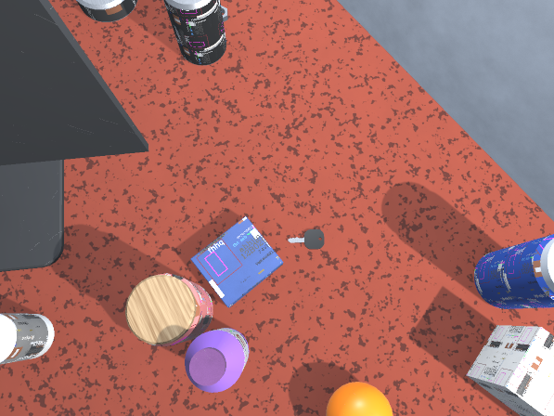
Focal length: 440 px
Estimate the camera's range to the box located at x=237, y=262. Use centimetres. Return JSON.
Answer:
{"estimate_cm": 52.5}
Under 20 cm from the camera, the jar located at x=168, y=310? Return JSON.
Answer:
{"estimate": false}
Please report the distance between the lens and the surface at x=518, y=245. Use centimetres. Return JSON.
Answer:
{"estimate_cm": 48.2}
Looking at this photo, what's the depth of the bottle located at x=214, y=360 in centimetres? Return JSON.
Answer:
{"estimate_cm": 36.8}
